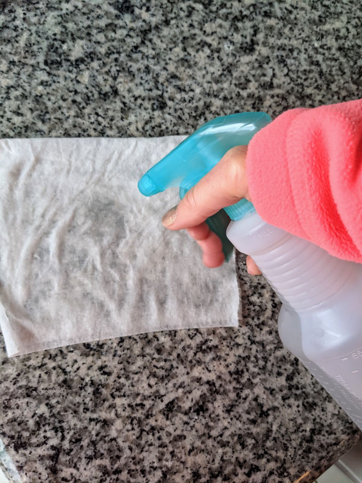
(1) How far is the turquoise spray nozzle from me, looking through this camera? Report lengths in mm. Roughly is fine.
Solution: approximately 301 mm
